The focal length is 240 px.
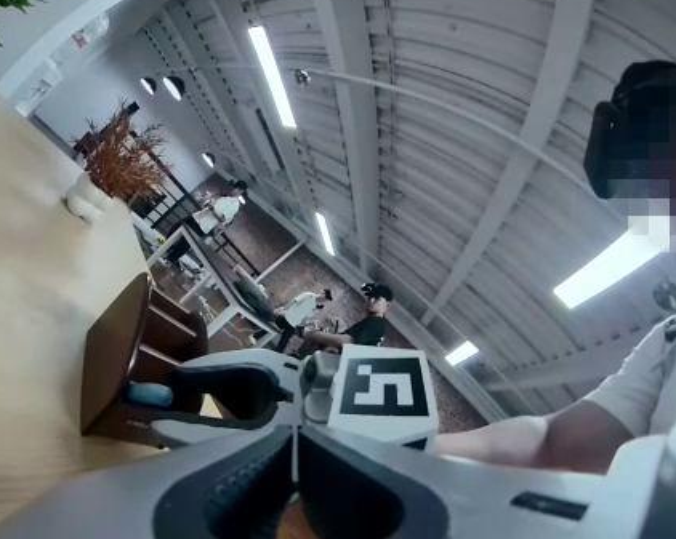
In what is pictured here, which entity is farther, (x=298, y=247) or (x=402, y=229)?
(x=298, y=247)

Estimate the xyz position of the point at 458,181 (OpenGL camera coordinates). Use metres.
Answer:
(1.158, 0.854, -2.225)

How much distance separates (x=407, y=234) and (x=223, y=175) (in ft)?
12.082

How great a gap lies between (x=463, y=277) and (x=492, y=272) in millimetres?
365

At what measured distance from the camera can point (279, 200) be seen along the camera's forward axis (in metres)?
4.589

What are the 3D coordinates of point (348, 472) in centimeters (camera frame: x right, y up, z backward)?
(0.6, -6.6, -6.3)

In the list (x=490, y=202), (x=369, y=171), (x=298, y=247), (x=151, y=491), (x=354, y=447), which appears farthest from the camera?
(x=298, y=247)

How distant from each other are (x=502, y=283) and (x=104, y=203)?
3.141 meters

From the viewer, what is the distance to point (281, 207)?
4634 mm

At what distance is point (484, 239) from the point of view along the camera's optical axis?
224.6 centimetres

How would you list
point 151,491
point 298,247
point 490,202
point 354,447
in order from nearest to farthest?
point 151,491, point 354,447, point 490,202, point 298,247

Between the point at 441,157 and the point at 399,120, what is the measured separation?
53.7 centimetres

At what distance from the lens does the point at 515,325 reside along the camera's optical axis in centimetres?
264.5

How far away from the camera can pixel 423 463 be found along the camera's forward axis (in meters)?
0.063

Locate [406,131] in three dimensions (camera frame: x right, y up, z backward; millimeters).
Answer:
(692, 1368, -2290)

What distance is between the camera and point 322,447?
76mm

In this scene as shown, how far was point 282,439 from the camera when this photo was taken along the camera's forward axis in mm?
82

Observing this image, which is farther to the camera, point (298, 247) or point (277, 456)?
point (298, 247)

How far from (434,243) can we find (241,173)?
12.616 feet

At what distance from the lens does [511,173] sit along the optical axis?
1.640 meters

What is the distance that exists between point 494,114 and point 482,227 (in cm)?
100.6

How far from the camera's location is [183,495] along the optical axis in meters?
0.037
